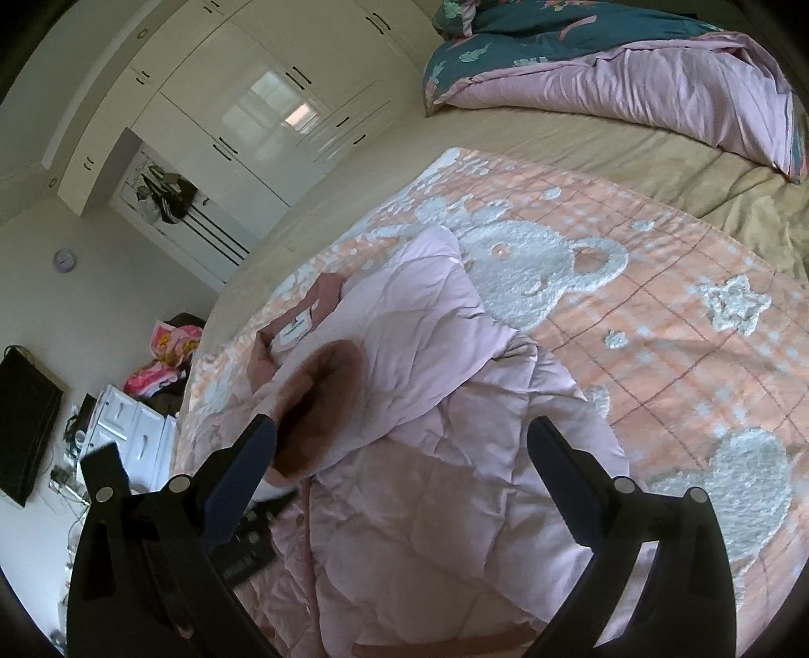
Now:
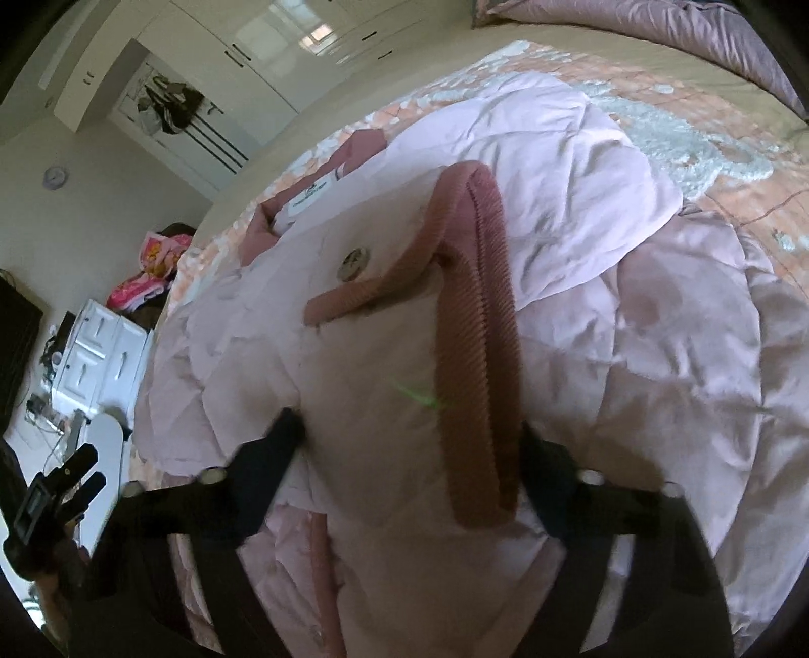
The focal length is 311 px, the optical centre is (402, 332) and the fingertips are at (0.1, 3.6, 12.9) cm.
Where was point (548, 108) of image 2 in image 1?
[419, 287]
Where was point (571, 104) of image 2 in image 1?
[436, 278]
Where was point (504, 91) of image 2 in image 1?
[402, 261]
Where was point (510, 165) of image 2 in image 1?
[387, 342]
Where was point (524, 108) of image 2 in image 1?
[405, 288]
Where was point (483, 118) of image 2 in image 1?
[383, 296]
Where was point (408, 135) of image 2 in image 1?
[347, 301]
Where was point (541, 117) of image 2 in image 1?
[413, 297]
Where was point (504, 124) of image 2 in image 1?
[392, 304]
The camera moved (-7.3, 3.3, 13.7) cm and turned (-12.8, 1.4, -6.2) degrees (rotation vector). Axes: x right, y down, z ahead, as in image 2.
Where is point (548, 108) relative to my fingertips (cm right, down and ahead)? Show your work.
In image 1: (419, 287)
Lens distortion: too large to triangulate
Depth ≈ 13.9 cm
Right of the camera ≈ 9.0 cm
Down from the camera ≈ -13.9 cm
Offset = (right, down, depth) - fingertips = (9.0, -13.9, 13.9) - (0.1, 3.6, 12.9) = (8.9, -17.5, 1.0) cm
Would closing now pinch that exact spot? no
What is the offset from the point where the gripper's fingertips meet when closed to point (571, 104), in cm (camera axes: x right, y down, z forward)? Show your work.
In image 1: (436, 278)
Lens distortion: too large to triangulate
Depth ≈ 13.4 cm
Right of the camera ≈ 10.7 cm
Down from the camera ≈ -14.4 cm
Offset = (right, down, depth) - fingertips = (10.7, -14.4, 13.4) - (0.1, 3.6, 12.9) = (10.6, -18.0, 0.5) cm
Would closing now pinch that exact spot? no
